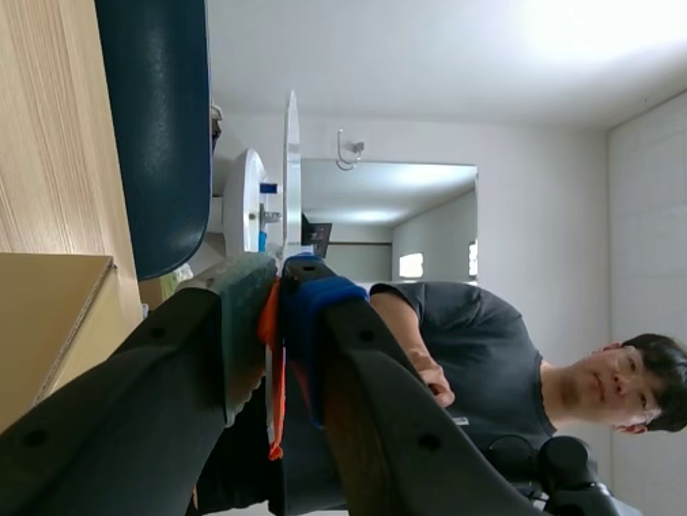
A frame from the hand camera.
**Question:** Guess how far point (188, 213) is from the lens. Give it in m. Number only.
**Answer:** 0.593

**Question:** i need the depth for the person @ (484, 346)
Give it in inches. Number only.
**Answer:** 42.0

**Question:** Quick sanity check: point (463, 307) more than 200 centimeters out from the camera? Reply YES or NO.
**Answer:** NO

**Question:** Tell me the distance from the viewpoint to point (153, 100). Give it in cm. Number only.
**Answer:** 51.7

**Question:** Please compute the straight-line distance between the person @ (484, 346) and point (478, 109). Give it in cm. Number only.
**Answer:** 165.7

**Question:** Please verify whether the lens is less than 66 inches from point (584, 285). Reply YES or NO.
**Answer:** NO

